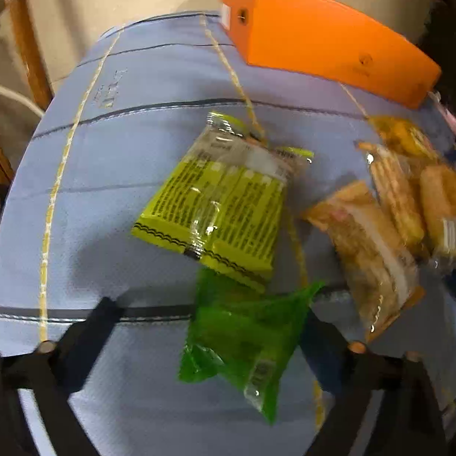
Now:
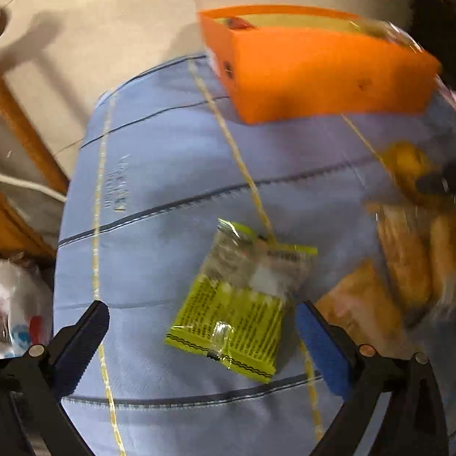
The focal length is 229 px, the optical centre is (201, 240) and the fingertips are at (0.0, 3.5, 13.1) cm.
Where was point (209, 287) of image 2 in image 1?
[196, 166]
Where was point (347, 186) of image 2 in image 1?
[340, 127]
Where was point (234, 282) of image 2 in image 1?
[227, 160]
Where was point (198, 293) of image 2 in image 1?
[182, 173]
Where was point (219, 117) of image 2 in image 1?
[222, 55]
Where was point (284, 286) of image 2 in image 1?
[284, 171]
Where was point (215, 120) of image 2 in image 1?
[218, 57]
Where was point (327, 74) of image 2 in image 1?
[333, 41]
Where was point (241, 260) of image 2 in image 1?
[236, 142]
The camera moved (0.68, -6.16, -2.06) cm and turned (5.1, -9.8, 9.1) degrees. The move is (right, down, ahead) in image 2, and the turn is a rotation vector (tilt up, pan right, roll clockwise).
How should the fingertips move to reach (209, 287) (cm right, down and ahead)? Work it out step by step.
In image 1: (196, 166)
Lens distortion: small
With the camera's turn undone = (196, 166) rotated by (-5.1, 9.8, -9.1) degrees = (225, 186)
Shift in y = 186 − 287 = -101 px
Pixels from centre = 186 − 240 = -54 px
Depth = (focal length × move down − pixels from centre × move ahead) ÷ shift = (229 × (-6.16) − (-54) × (-2.06)) ÷ (-101) = (-1410.64 − 111.24) ÷ (-101) = -1521.88 ÷ (-101) = 15.1 cm
Right of the camera = (x − centre x) × depth ÷ focal length = (209 − 201) × 15.1 ÷ 229 = 0.5 cm
Down from the camera = (y − centre y) × depth ÷ focal length = (287 − 240) × 15.1 ÷ 229 = 3.1 cm
From the fingertips = (right, down, depth) − fingertips = (0.5, 3.1, 15.1) − (0.0, 3.5, 13.1) = (0.5, -0.4, 2.0) cm
Would the fingertips close on that exact spot? no
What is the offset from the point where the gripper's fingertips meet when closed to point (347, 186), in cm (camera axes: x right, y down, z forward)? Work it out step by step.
In image 1: (340, 127)
Lens distortion: too large to triangulate
Depth ≈ 16.8 cm
Right of the camera ≈ 12.9 cm
Down from the camera ≈ -4.8 cm
From the fingertips = (right, down, depth) − fingertips = (12.9, -4.8, 16.8) − (0.0, 3.5, 13.1) = (12.9, -8.3, 3.7) cm
Would the fingertips close on that exact spot? no
